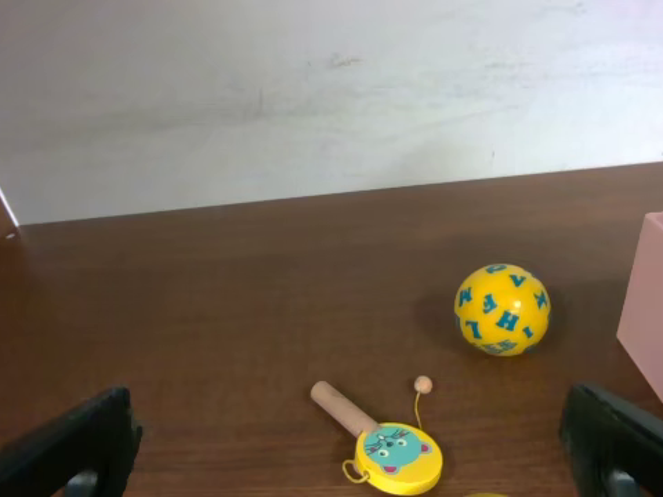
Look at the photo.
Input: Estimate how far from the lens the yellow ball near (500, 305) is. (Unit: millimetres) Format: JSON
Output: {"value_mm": 314}
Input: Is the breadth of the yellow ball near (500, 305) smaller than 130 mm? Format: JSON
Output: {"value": true}
